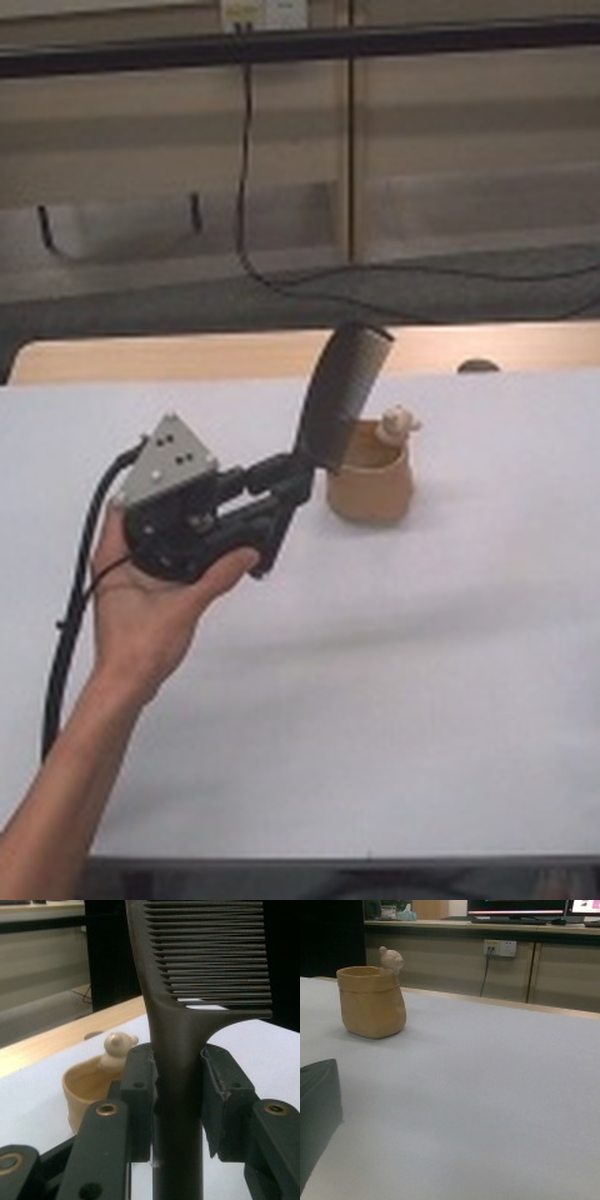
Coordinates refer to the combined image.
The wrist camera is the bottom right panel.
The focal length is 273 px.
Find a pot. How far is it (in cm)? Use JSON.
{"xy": [371, 1000], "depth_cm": 32.0}
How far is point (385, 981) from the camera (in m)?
0.32
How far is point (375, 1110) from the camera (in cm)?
22.3
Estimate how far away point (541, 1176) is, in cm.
16.9
